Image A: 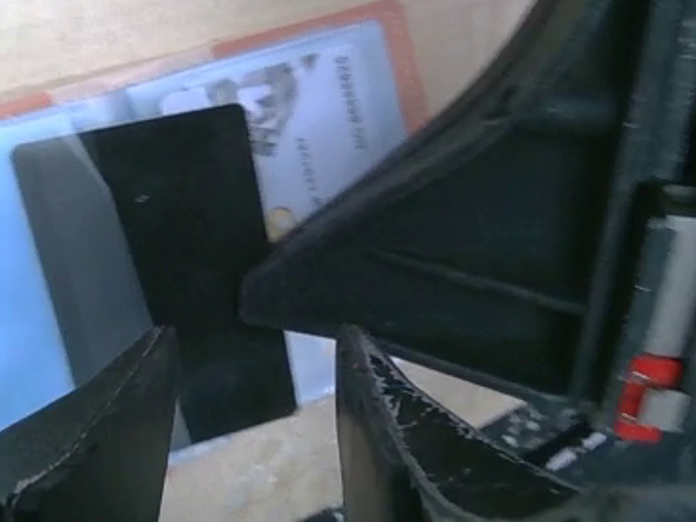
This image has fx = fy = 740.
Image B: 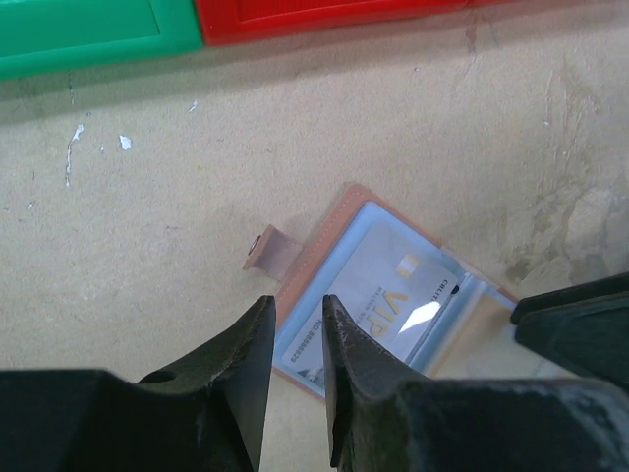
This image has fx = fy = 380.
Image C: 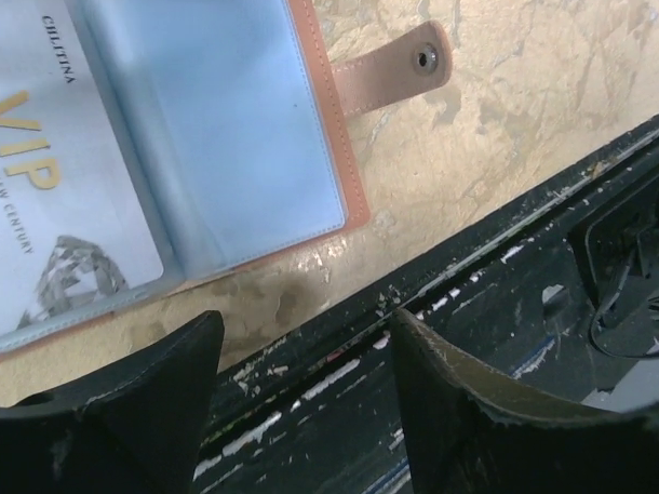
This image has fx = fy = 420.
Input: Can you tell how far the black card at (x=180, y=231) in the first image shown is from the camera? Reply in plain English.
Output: It's roughly 17.5 centimetres from the lens.
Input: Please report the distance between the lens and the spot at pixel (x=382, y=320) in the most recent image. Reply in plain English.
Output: 19.3 centimetres from the camera.
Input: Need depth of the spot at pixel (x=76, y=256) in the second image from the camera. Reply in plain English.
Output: Somewhere near 18.3 centimetres.
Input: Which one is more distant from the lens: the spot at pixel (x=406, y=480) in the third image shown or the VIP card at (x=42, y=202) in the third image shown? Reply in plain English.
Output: The spot at pixel (x=406, y=480) in the third image shown is more distant.
